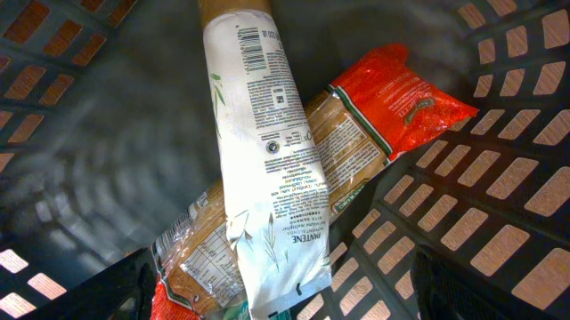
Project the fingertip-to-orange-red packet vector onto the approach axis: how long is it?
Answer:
Around 113mm to go.
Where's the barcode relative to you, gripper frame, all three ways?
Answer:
It needs 19mm left, 59mm up and 116mm forward.
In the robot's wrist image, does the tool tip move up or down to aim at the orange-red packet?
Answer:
The answer is up.
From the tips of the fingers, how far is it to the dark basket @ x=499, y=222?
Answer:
116mm from the fingertips.
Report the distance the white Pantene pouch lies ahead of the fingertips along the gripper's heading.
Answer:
About 87mm along the axis.
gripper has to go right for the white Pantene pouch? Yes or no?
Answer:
No.
